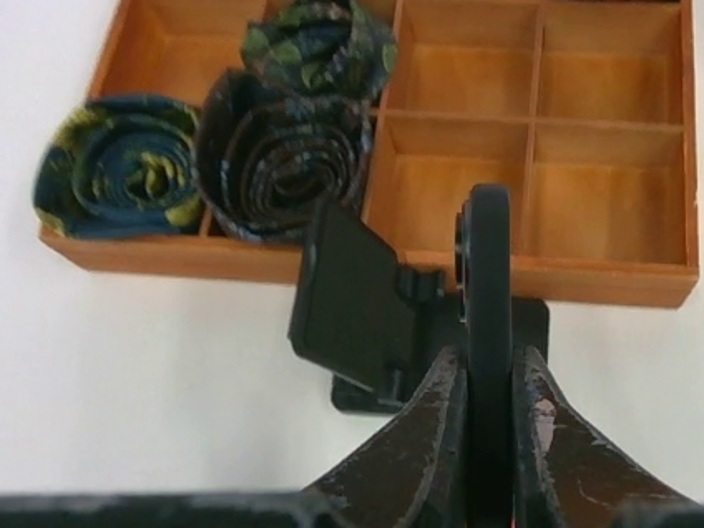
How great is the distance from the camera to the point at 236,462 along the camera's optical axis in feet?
1.298

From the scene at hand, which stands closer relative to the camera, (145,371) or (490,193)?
(490,193)

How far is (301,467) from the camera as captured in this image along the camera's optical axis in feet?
1.270

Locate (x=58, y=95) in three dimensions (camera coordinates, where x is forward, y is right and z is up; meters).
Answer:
(0.517, -0.186, 0.110)

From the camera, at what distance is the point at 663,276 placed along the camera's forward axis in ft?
1.100

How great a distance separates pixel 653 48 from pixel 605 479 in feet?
1.359

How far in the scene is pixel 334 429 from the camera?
15.39 inches

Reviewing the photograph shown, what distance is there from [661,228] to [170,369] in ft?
0.945

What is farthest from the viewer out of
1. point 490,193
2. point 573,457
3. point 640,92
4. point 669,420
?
point 640,92

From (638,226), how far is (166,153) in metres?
0.270

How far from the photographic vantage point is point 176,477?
400mm

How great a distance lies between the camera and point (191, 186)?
0.414 meters

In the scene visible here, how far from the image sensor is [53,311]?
454 millimetres

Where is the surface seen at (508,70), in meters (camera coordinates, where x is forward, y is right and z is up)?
(0.450, 0.100, 0.124)

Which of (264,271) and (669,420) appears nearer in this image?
(669,420)

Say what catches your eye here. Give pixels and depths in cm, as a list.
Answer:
- thin black phone (485, 256): 13.4 cm
- small black folding phone stand (359, 303): 31.7 cm

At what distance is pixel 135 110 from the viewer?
0.429 meters

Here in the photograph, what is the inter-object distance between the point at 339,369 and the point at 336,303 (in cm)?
2.8
